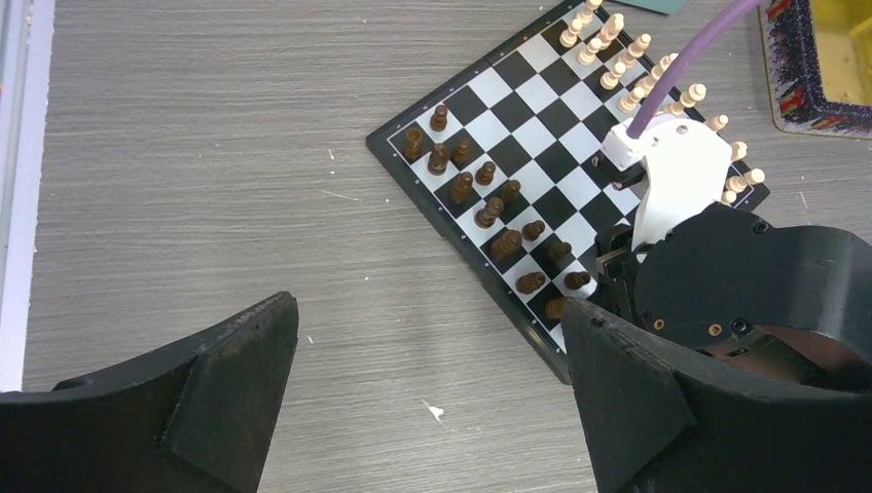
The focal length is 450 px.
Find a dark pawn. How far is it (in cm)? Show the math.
Location: (492, 210)
Edge pixels: (478, 225), (501, 200)
Span in the image = sqrt((501 - 478)^2 + (225 - 200)^2) = 34 px
Real span: about 3.0 cm
Depth = focal length * real span / span in the image = 450 * 3.0 / 34 = 39.7 cm
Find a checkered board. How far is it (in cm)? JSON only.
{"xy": [534, 112], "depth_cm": 42.0}
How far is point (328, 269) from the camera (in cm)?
38.5
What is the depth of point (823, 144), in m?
0.471
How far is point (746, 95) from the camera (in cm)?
47.3
